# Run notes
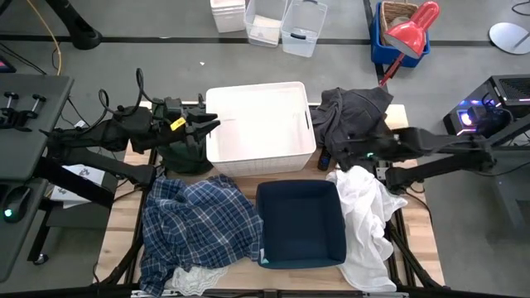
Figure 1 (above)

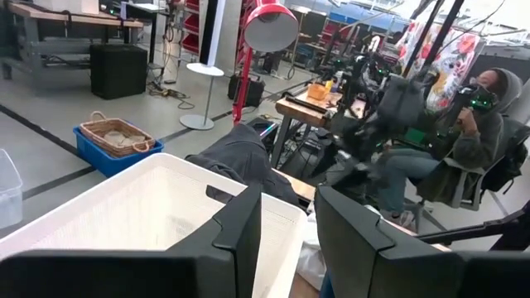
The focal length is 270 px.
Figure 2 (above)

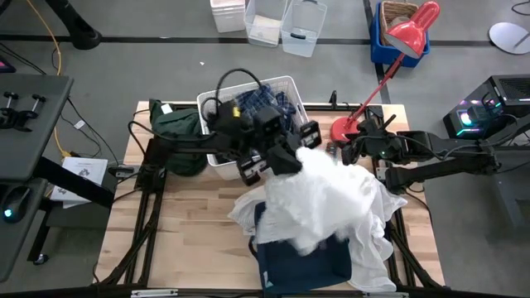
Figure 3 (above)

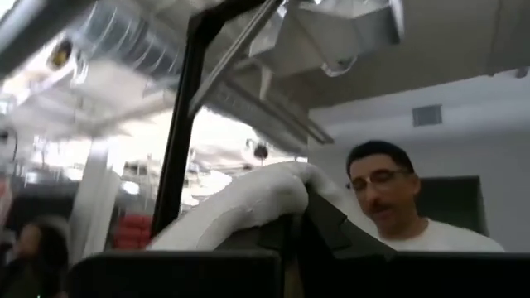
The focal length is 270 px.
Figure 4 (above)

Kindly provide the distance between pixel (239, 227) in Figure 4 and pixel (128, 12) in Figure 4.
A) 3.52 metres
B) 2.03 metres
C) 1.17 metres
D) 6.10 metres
B) 2.03 metres
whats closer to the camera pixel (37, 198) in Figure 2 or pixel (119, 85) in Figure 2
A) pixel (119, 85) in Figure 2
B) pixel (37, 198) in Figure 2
B) pixel (37, 198) in Figure 2
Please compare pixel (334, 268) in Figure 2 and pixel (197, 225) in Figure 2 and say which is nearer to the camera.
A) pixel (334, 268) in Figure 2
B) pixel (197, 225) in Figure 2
A) pixel (334, 268) in Figure 2
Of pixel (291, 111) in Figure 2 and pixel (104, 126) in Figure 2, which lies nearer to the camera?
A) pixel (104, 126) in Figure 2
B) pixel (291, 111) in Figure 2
B) pixel (291, 111) in Figure 2
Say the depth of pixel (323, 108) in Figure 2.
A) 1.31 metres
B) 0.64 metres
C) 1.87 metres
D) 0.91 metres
C) 1.87 metres
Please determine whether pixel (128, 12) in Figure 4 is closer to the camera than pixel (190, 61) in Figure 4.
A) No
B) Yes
A) No
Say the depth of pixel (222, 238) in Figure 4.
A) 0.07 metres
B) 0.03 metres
A) 0.07 metres
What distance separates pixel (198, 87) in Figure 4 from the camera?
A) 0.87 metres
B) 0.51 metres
B) 0.51 metres
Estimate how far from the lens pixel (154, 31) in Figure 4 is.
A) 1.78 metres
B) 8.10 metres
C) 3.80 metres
A) 1.78 metres
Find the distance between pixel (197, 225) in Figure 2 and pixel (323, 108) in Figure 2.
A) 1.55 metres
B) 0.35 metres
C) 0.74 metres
A) 1.55 metres
